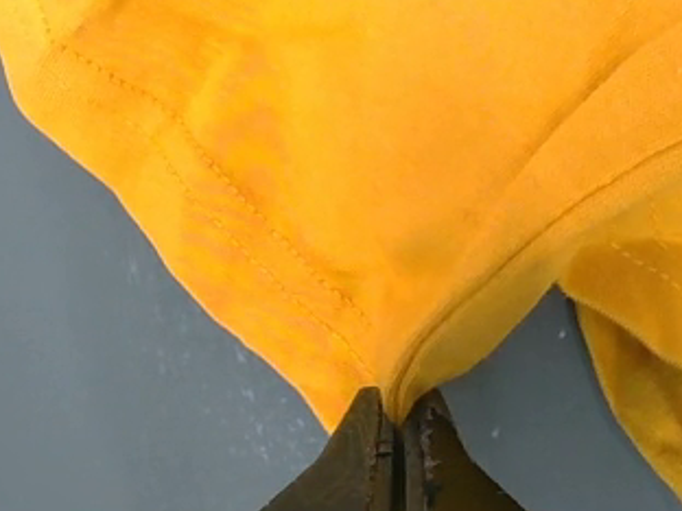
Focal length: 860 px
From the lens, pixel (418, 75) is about 0.140 m away.
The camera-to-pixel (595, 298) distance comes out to 0.134 m.
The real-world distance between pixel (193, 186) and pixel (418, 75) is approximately 0.048 m.
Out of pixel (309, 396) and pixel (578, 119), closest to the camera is pixel (578, 119).
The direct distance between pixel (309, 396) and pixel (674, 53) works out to 0.085 m.
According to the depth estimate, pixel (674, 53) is 0.123 m from the camera.
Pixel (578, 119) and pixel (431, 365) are 0.046 m apart.
